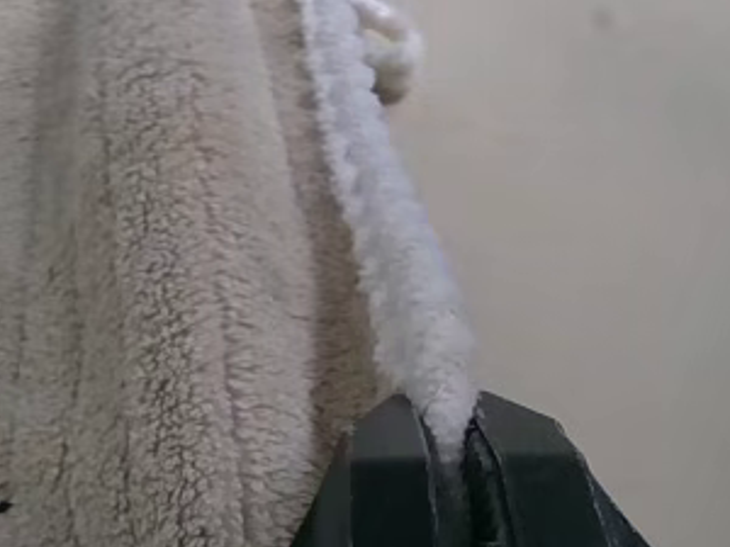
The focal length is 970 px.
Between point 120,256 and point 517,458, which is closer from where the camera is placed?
point 517,458

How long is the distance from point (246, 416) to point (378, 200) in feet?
0.10

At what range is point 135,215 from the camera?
11.2 centimetres

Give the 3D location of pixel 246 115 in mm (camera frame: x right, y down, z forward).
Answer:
(-15, -20, 122)

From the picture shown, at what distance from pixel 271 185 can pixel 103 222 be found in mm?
20

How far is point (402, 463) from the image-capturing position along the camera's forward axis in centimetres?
7.4

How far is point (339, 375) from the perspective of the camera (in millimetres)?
100

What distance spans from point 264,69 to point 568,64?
9.3 centimetres

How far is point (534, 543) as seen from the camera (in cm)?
6.7

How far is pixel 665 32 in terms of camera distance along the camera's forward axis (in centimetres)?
21.7

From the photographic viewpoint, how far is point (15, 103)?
14.3cm

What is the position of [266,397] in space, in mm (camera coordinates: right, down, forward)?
(-10, 12, 95)

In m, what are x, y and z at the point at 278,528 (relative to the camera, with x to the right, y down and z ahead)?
(-0.008, 0.024, 0.087)

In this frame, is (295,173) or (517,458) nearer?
(517,458)

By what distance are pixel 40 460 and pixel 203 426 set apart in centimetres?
2.6

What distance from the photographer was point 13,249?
0.414 feet

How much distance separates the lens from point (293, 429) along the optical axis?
0.09m

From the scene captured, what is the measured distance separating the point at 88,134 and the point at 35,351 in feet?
0.10

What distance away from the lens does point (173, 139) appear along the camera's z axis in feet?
0.38

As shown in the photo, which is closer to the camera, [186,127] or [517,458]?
[517,458]
